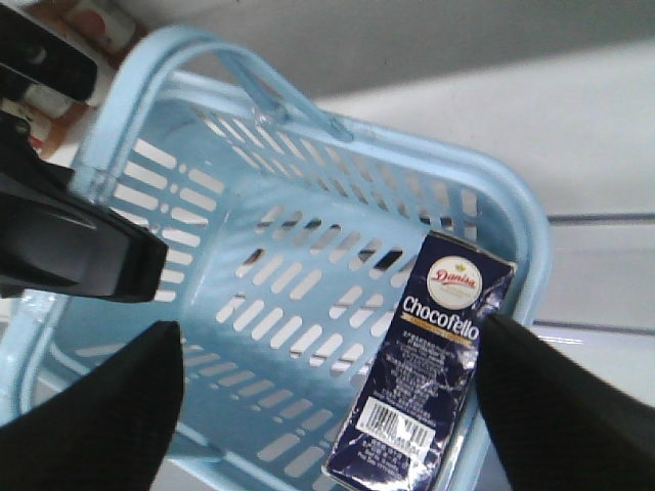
<question>How far must I push the gripper forward so the fingertips line up with the slotted pale-blue plastic basket?
(a) 435 millimeters
(b) 301 millimeters</question>
<answer>(b)</answer>
<question>In which direction and by how much should the end effector translate sideways to align with the slotted pale-blue plastic basket?
(a) right by 24 millimeters
(b) left by 24 millimeters</question>
<answer>(b)</answer>
